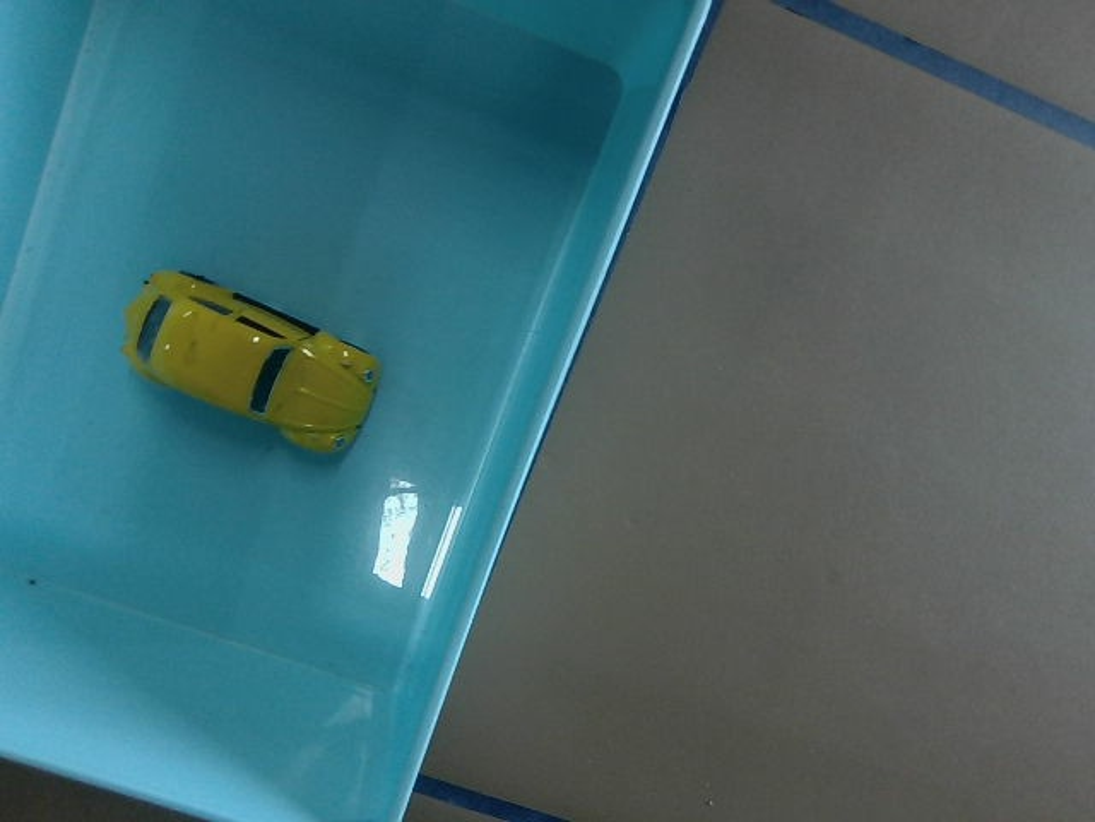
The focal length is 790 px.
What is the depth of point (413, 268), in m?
0.353
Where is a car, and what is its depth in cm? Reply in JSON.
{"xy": [207, 341], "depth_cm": 31.1}
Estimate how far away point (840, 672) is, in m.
0.390
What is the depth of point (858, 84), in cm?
35.6
